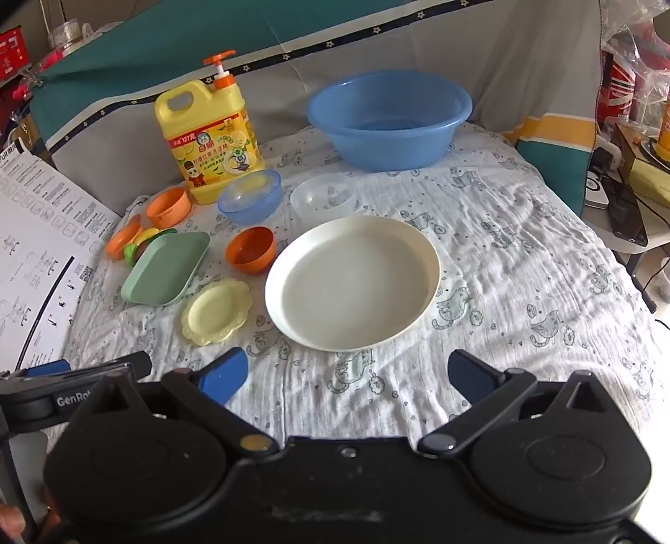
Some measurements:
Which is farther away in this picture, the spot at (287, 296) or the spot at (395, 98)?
spot at (395, 98)
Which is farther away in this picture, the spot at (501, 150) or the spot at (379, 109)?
spot at (379, 109)
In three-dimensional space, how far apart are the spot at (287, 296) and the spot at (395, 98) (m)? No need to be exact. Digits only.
0.45
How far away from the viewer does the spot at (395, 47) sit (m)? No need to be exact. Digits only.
0.48
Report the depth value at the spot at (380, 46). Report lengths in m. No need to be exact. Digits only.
0.48
